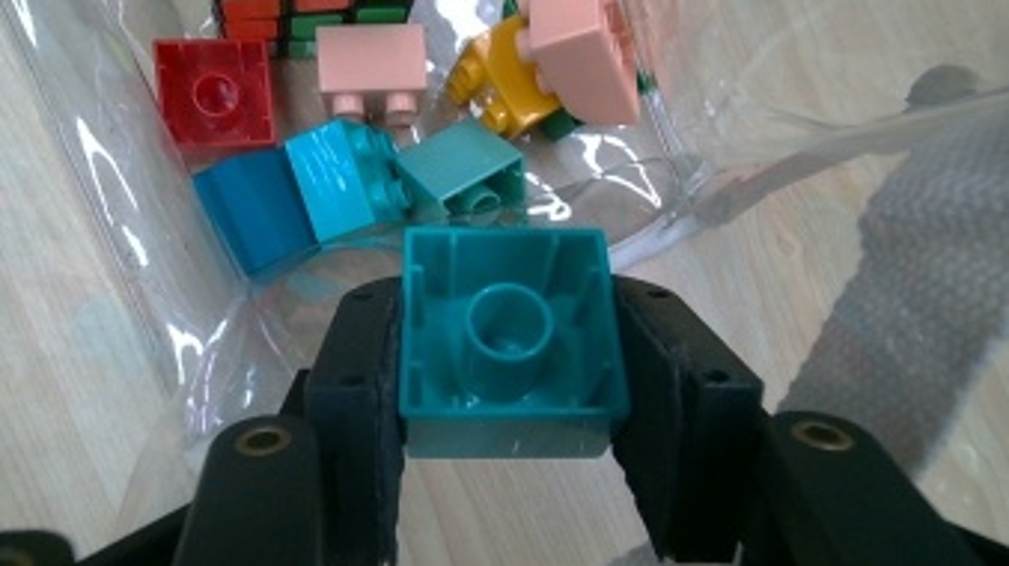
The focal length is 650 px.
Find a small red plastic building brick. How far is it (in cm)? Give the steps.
Pixel: (212, 70)
Opposite edges: (159, 105), (271, 96)
Span in pixels = √((271 − 159)² + (105 − 96)²) = 112 px
Real span ≈ 3.2 cm
Distance from the camera = focal length × real span ÷ span in pixels = 650 × 3.2 ÷ 112 = 18.6 cm
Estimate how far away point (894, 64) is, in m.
0.271
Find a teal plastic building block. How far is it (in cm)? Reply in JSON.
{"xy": [510, 361], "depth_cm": 9.1}
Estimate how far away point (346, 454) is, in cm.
7.2
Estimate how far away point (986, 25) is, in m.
0.283
